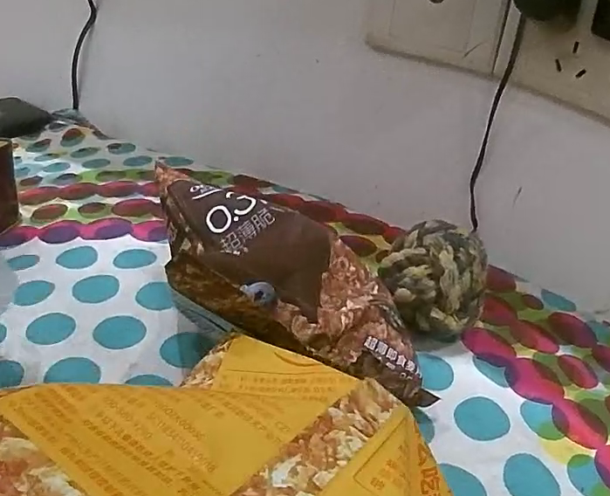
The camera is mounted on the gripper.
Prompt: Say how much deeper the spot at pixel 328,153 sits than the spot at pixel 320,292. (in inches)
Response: 7.7 in

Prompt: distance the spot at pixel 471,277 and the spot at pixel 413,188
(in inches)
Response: 5.1 in

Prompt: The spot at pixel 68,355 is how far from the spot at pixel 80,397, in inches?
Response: 5.2 in

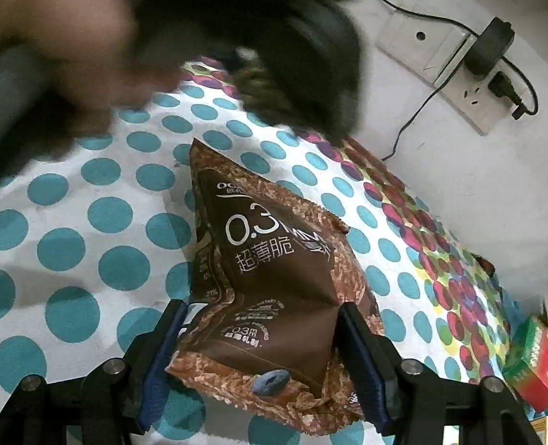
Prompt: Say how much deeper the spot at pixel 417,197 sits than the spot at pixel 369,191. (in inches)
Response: 2.2 in

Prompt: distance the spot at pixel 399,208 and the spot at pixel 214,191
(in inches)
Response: 8.9 in

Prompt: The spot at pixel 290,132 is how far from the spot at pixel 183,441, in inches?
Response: 10.4 in

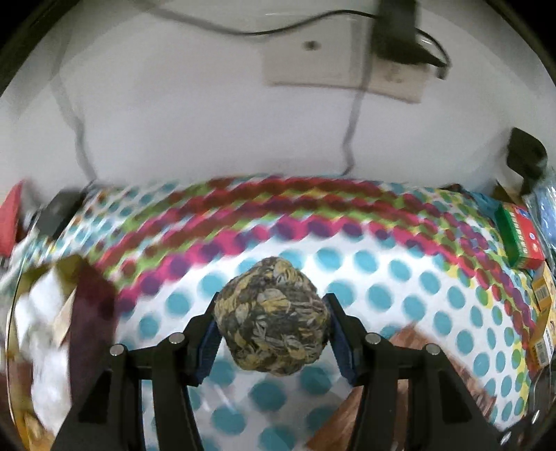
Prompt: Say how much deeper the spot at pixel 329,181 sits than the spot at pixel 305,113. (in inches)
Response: 2.1 in

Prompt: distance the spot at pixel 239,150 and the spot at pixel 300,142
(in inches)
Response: 2.8 in

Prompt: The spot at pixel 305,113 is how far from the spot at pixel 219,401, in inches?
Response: 10.5 in

